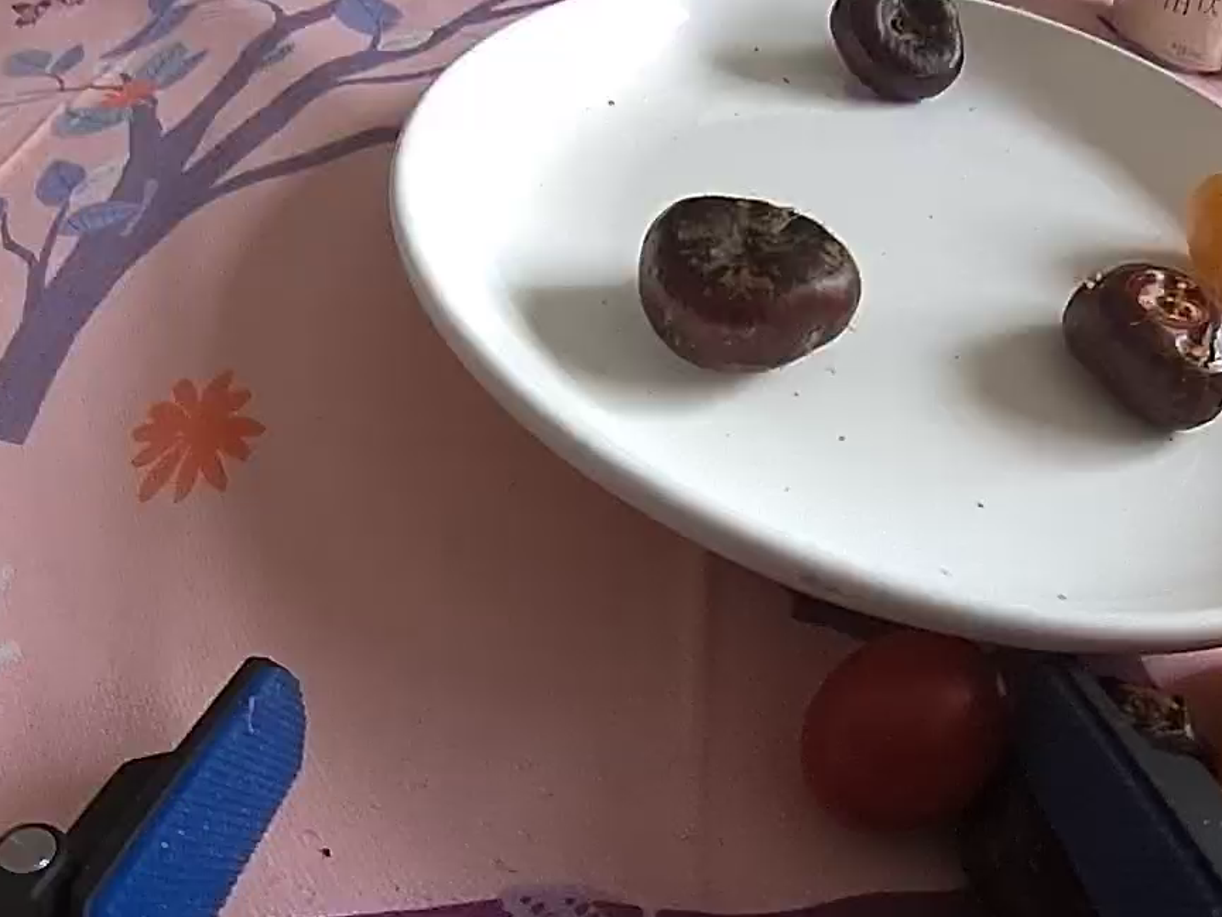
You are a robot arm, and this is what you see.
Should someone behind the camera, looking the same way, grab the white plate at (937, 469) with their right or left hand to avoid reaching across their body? Right.
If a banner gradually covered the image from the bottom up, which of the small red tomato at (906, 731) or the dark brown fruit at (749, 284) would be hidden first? The small red tomato.
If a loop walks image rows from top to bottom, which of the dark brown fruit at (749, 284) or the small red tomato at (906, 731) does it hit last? The small red tomato.
